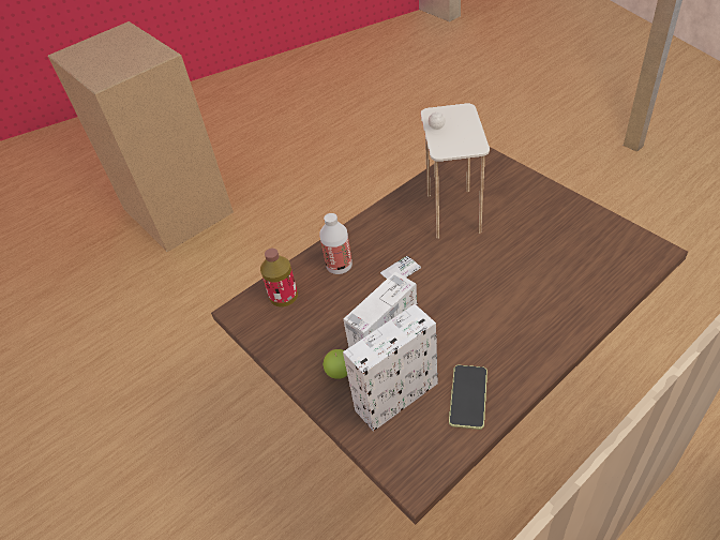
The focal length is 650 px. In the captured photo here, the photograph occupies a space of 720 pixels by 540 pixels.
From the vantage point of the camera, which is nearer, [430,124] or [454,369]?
[454,369]

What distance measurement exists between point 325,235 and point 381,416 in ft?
1.48

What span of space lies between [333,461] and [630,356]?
1.14m

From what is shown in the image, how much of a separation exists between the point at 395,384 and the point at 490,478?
3.434 feet

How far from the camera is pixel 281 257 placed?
4.803 feet

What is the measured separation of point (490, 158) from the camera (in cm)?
182.4

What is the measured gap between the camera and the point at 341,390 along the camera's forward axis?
4.446 feet

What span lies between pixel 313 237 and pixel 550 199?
1456 millimetres

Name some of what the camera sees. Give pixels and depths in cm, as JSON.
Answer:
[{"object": "phone", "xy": [468, 398], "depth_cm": 130.1}, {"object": "bottle", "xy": [335, 245], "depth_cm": 151.0}, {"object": "box", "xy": [392, 366], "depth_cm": 118.4}, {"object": "card", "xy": [402, 268], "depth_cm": 157.0}]

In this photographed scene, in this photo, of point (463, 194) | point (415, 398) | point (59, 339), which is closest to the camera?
point (415, 398)

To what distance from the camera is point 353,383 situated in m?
1.22

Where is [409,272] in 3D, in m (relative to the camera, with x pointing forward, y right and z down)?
(1.558, 0.120, 0.006)

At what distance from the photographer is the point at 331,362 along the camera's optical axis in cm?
134.0

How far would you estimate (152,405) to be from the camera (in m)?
2.43

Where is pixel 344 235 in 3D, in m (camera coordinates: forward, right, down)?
(1.509, -0.035, -0.081)

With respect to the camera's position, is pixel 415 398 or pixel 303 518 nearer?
pixel 415 398

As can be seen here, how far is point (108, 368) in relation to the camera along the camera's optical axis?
257.0cm

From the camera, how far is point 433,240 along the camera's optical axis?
1.62 metres
